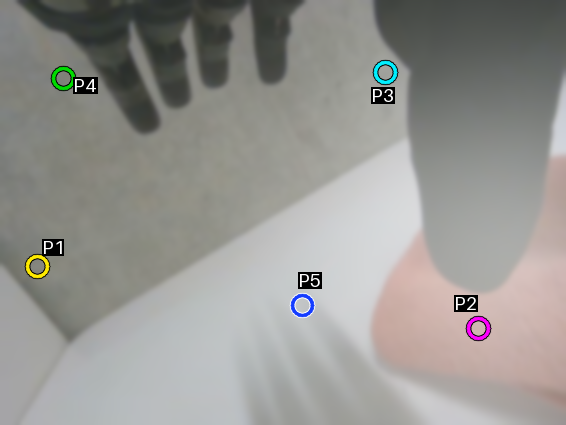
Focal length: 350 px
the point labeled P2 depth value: 20.2 centimetres
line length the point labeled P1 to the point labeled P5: 53.4 centimetres
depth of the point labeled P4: 57.8 centimetres
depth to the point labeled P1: 61.9 centimetres
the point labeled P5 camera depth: 34.9 centimetres
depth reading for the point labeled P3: 72.2 centimetres
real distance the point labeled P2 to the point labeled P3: 64.3 centimetres
